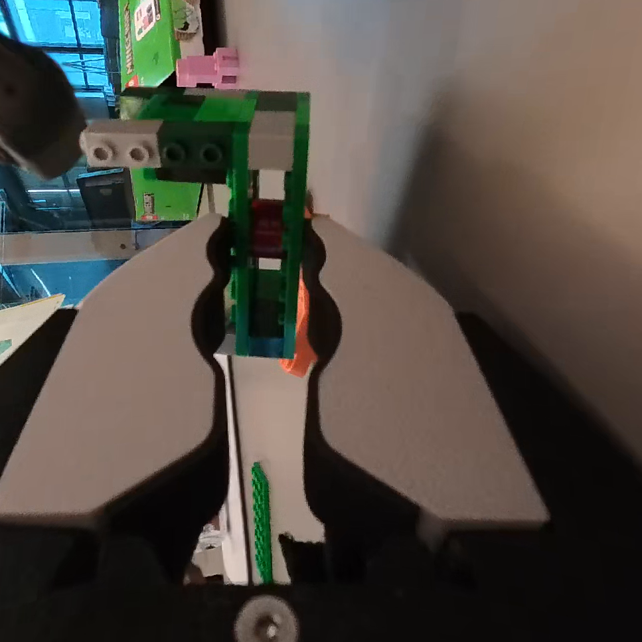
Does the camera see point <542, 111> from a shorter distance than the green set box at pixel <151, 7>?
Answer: Yep
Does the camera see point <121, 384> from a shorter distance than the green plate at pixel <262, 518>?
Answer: Yep
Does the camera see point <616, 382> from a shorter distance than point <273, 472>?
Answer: Yep
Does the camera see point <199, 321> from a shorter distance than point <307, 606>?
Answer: Nope
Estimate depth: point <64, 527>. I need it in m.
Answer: ~0.062 m
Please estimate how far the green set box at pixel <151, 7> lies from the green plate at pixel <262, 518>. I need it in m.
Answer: ~0.374 m
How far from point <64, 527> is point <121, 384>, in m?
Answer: ~0.022 m
